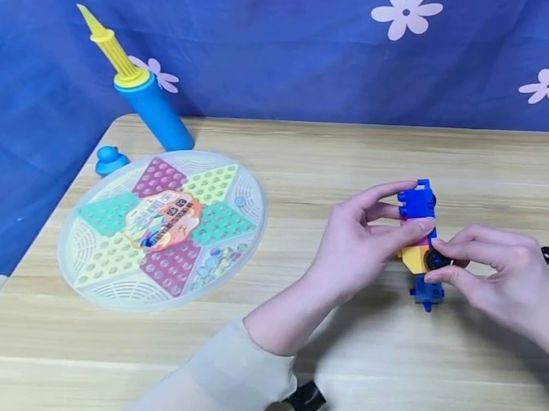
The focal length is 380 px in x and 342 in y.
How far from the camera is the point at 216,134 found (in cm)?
70.7

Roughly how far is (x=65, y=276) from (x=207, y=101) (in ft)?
1.096

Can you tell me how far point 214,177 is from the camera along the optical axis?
63.7 cm

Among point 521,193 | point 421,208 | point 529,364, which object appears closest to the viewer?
point 421,208

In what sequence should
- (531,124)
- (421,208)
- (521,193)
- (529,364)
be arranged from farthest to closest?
1. (531,124)
2. (521,193)
3. (529,364)
4. (421,208)

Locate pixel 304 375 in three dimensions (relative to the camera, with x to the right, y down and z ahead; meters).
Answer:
(0.037, 0.221, 0.478)

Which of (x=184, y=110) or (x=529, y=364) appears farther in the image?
(x=184, y=110)

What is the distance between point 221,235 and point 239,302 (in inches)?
4.38

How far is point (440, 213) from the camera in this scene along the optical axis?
553mm

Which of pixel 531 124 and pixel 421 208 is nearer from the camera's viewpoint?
pixel 421 208

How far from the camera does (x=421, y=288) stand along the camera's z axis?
47.0 centimetres

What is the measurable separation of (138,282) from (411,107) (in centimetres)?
49.0

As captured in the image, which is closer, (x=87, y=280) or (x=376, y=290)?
(x=376, y=290)

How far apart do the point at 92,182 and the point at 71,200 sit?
39mm

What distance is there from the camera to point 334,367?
1.551 feet

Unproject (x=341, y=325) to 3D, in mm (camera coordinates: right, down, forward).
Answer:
(85, 170, 497)

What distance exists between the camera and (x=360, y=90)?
57.7cm

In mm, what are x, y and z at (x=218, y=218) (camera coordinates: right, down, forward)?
(-77, 19, 599)

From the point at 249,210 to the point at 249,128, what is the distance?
0.608 feet

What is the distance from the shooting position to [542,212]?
0.510 m

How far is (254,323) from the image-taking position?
1.202ft

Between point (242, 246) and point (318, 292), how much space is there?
0.230 meters

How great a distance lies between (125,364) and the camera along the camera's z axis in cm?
53.0
